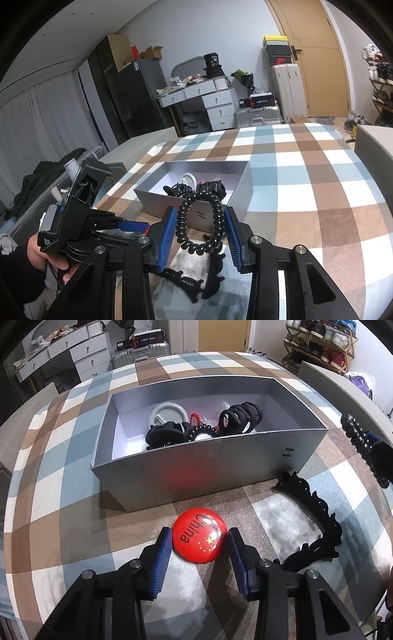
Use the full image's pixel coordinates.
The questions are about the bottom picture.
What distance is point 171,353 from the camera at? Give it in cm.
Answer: 119.3
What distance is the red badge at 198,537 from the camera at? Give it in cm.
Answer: 11.4
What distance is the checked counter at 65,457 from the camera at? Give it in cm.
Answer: 17.7
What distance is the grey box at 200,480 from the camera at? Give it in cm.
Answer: 12.2
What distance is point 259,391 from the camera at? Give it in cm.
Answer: 17.0
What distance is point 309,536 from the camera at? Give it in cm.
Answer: 12.1
